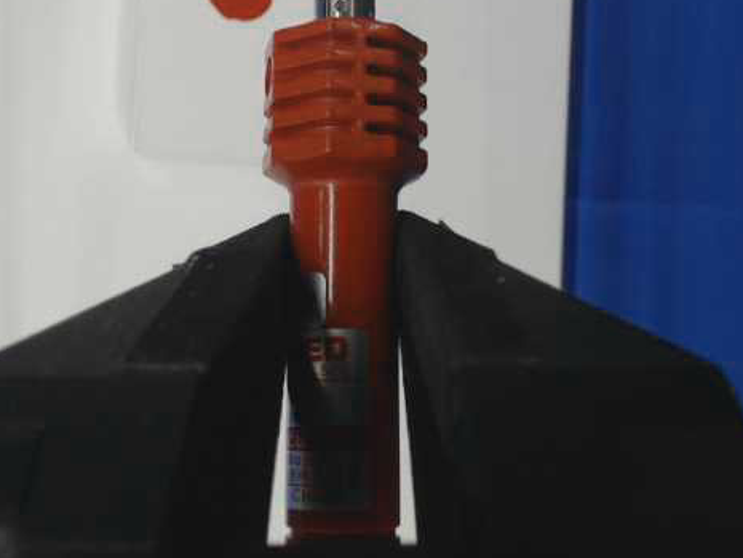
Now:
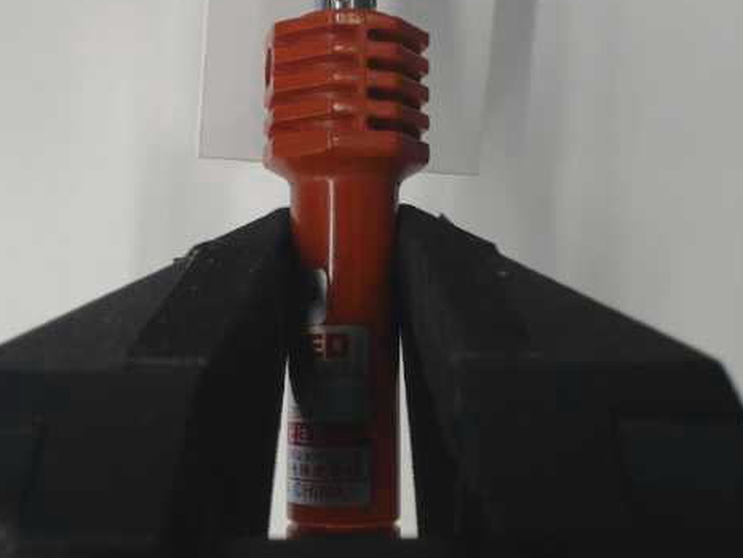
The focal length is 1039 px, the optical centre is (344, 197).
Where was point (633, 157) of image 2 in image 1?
[433, 159]
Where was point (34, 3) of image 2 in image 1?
[21, 56]
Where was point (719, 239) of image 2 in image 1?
[497, 215]
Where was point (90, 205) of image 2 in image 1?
[58, 192]
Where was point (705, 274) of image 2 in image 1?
[488, 240]
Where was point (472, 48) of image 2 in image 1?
hidden
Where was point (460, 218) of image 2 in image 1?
hidden
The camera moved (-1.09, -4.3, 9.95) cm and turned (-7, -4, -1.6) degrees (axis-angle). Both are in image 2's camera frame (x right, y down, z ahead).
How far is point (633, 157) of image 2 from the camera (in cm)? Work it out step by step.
In image 1: (433, 159)
Lens distortion: small
Corrected for the turn = (433, 159) rotated by (7, 4, 1.6) degrees = (511, 33)
Disparity in y = 33 - 157 = -124 px
Pixels from centre = 33 - 197 = -164 px
Depth = (focal length × move down - pixels from centre × move ahead) / disparity = (1039 × (-4.3) - (-164) × 9.95) / (-124) = (-4467.7 - (-1631.8)) / (-124) = -2835.9 / (-124) = 22.9 cm
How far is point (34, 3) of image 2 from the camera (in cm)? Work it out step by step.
In image 1: (21, 56)
Lens distortion: small
Corrected for the turn = (21, 56) rotated by (7, 4, 1.6) degrees = (98, -80)
Disparity in y = -80 - 3 = -83 px
Pixels from centre = -80 - 197 = -277 px
Depth = (focal length × move down - pixels from centre × move ahead) / disparity = (1039 × (-4.3) - (-277) × 9.95) / (-83) = (-4467.7 - (-2756.15)) / (-83) = -1711.55 / (-83) = 20.6 cm
